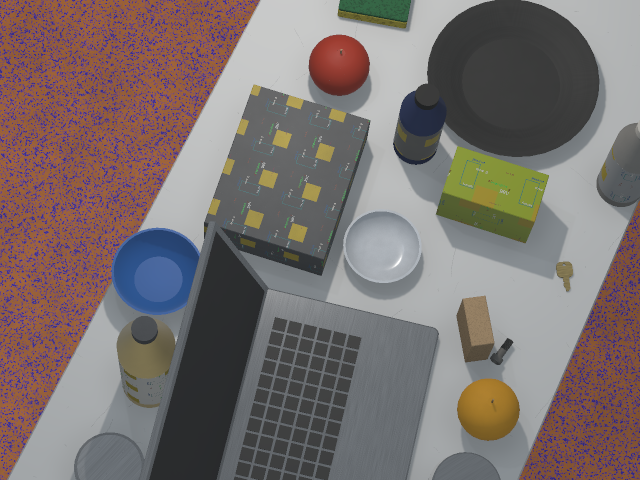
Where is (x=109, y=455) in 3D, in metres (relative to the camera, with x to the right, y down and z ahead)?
(-0.253, 0.259, 2.398)

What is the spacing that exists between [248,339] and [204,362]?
0.433 feet

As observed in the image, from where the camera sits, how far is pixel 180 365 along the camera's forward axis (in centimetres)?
227.4

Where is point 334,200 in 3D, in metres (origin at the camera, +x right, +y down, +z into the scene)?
(0.018, -0.049, 2.496)

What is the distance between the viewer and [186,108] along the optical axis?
334.3cm

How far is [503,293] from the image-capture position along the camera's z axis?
99.66 inches

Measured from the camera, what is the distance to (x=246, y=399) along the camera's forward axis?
96.62 inches

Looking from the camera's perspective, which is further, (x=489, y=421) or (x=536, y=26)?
(x=536, y=26)

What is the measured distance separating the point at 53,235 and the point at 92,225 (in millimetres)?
65

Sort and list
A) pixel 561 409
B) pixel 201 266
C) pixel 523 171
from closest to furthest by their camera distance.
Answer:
pixel 201 266 < pixel 523 171 < pixel 561 409

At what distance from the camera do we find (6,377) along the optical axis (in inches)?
124.72

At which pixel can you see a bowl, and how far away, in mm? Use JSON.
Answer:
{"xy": [382, 246], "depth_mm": 2540}

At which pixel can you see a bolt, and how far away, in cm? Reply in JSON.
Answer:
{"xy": [501, 352], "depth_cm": 249.1}

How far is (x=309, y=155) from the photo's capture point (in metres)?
2.515

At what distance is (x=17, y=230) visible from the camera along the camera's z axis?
10.674 ft

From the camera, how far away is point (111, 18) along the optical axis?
3.393 meters

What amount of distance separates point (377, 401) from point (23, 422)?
87.3 cm

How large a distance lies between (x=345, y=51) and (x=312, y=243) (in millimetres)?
262

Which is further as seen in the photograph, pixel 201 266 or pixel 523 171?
pixel 523 171
